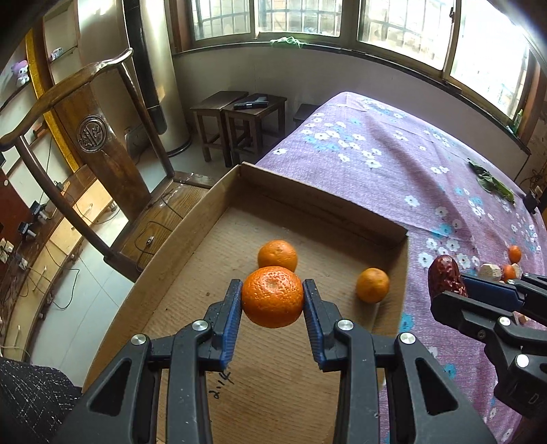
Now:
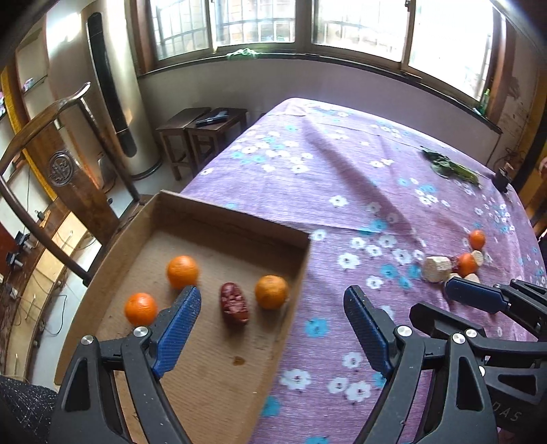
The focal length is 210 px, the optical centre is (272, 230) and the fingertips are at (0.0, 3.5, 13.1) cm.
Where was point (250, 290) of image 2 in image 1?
[349, 283]
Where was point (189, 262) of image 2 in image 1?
[289, 248]
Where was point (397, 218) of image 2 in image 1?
[461, 225]
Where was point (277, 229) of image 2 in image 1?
[378, 221]
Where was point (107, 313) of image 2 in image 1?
[162, 305]
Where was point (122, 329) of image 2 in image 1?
[183, 324]
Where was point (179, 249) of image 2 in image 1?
[263, 232]
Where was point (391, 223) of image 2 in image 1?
[455, 229]
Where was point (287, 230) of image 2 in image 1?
[388, 224]
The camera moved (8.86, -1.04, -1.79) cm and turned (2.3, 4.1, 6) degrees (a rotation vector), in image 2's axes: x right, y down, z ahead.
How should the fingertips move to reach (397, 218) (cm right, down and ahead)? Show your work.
Match in image 1: (461, 225)
Lens distortion: too large to triangulate
Depth ~ 25.8 cm
Right of the camera ~ 17.5 cm
Down from the camera ~ -1.7 cm
Offset = (right, down, depth) - fingertips = (17.5, -1.7, 25.8) - (0.0, 3.5, 13.1) = (17.5, -5.2, 12.7) cm
Between the fingers? no
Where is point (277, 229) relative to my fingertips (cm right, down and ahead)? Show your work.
Match in image 1: (378, 221)
Lens distortion: too large to triangulate
Depth ~ 22.5 cm
Right of the camera = (x - centre x) * depth / focal length = (277 - 272) * 22.5 / 210 = 0.5 cm
Down from the camera = (y - centre y) * depth / focal length = (229 - 230) * 22.5 / 210 = -0.1 cm
Offset = (right, down, depth) - fingertips = (0.5, -0.1, 22.5) - (0.0, 3.5, 13.1) = (0.5, -3.6, 9.4) cm
Between the fingers? no
